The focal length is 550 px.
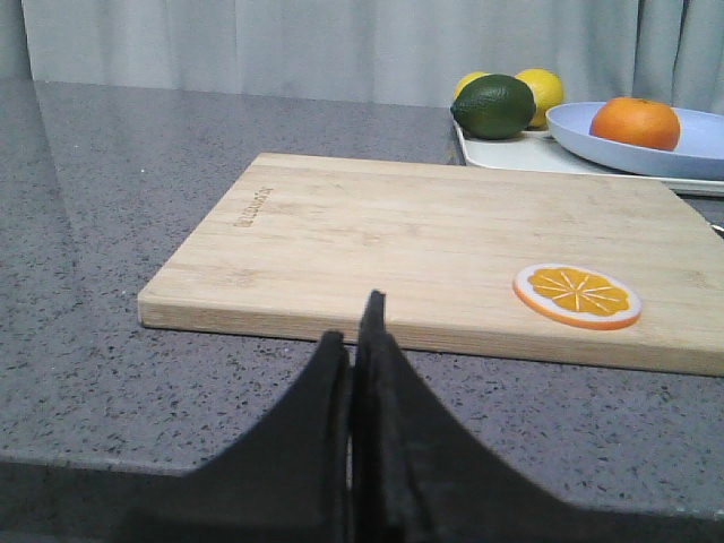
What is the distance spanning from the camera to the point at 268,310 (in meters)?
0.254

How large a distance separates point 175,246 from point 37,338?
105mm

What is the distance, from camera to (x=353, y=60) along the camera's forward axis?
0.748 metres

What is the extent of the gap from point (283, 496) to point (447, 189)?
362mm

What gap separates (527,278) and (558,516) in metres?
0.230

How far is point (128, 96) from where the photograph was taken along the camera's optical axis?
2.371ft

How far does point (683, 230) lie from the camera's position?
36.1cm

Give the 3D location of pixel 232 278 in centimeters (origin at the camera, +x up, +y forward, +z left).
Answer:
(-1.6, 27.5, 6.5)

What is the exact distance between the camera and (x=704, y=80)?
72.6 centimetres

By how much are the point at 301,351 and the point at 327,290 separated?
34 millimetres

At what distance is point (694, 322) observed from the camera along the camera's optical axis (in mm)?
260

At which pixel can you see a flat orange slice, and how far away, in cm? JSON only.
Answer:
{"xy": [577, 296], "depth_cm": 26.7}

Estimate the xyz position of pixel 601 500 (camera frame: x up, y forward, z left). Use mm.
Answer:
(-85, 186, -79)

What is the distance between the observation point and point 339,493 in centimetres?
7.5

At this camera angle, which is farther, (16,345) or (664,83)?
(664,83)

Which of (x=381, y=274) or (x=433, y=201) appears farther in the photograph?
(x=433, y=201)

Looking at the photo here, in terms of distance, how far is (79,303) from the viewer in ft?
0.911

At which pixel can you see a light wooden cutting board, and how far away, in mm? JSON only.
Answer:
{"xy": [453, 243], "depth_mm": 326}

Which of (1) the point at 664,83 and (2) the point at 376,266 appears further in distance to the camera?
(1) the point at 664,83
